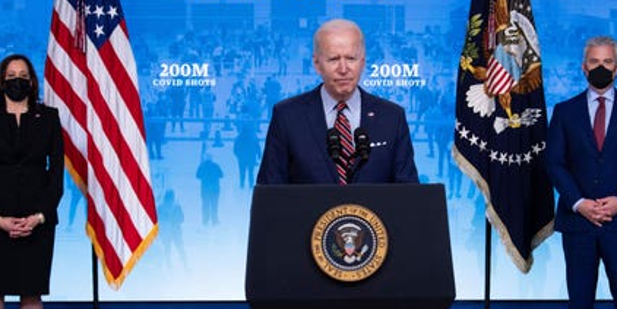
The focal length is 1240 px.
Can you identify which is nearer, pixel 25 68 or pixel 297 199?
pixel 297 199

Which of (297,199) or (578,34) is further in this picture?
(578,34)

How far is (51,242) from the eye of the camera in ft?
19.3

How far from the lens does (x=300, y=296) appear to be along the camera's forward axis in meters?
2.72

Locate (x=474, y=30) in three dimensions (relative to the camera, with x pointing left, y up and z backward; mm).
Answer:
(-871, 652, -6544)

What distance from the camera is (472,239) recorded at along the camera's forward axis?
7175 mm

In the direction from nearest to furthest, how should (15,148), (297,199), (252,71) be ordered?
(297,199) → (15,148) → (252,71)

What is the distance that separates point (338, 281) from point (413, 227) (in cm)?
21

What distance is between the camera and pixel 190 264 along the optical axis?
23.3 ft

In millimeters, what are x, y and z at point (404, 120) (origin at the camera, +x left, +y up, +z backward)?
(-261, 91, -3386)

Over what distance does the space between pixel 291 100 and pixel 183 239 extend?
3.78 m

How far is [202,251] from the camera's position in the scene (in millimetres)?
7094

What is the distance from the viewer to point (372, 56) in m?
7.09

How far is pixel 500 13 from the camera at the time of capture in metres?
6.48

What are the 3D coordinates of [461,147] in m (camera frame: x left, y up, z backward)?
(-0.81, 0.04, -6.58)

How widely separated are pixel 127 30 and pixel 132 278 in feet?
4.61

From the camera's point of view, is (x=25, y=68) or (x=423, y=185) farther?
(x=25, y=68)

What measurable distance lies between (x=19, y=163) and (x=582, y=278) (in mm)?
2723

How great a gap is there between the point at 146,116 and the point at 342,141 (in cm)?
395

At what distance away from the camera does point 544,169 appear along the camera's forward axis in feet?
21.5

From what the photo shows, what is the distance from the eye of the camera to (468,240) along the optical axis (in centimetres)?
717

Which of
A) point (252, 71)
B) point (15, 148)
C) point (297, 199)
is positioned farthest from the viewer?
point (252, 71)

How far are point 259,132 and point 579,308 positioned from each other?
213cm
